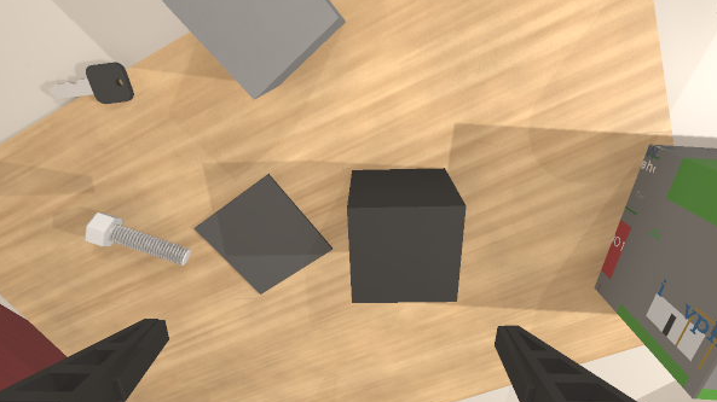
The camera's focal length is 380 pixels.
<question>How far is the cube at 404,236 displaced vertically from the end effector's aim, in the end effector frame?</question>
<answer>up: 0.003 m</answer>
<question>Move the end effector until it points at the key — how far in each direction, sideways and vertical?</question>
<answer>left: 0.136 m, up: 0.070 m</answer>
<question>my fingertips and the tile at 264,236: how far apart?</question>
<answer>approx. 0.138 m</answer>
<question>Tell me the sideways offset of the cube at 404,236 relative to the end effector.</question>
<answer>right: 0.030 m</answer>
<question>Do I correct left or right to get aligned with the bolt?</question>
<answer>left</answer>
<question>Work out how far the gripper fingertips are from the cube at 254,6.</question>
<answer>approx. 0.128 m</answer>
<question>Please state the horizontal and vertical adjustment that aligns the gripper's axis with the surface at 544,124.</question>
<answer>right: 0.113 m, up: 0.049 m</answer>
<question>Does aligning the hand with the surface at 144,226 involve moving right?</question>
<answer>nope</answer>
